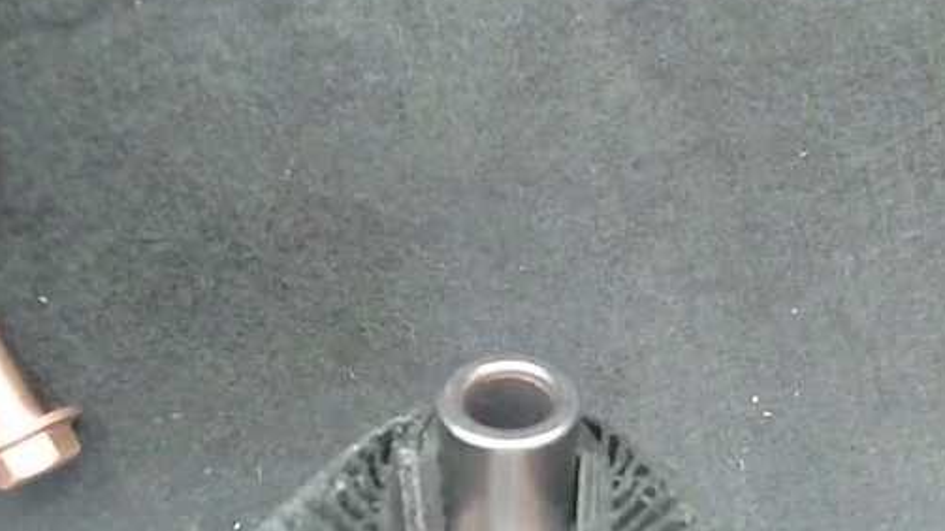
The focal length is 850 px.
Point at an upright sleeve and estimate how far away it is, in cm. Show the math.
Pixel: (503, 505)
Edges: (441, 492), (576, 492)
Size in pixels = 576 - 441 = 135 px
Real size ≈ 1.9 cm
Distance from the camera = focal length · real size / size in pixels = 850 · 1.9 / 135 = 12.0 cm
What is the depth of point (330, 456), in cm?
17.9
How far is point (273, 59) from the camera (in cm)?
16.8
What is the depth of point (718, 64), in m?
0.168
